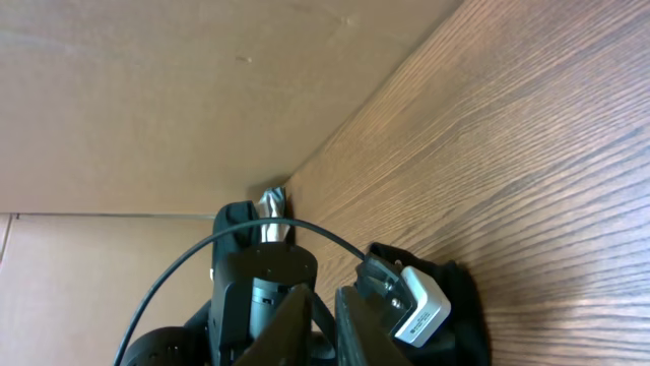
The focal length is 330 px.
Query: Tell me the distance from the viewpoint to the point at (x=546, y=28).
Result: 0.335 meters
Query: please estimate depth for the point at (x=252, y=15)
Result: 0.403 meters
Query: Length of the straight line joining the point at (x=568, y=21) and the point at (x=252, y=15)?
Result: 0.340 meters
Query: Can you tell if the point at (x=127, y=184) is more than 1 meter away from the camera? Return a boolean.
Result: False
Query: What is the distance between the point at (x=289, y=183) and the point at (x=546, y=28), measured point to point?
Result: 0.648 meters
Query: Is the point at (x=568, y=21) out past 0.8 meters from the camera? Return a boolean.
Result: False
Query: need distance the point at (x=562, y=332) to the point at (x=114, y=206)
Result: 0.960 meters
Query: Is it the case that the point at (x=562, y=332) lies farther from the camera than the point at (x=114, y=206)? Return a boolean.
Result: False
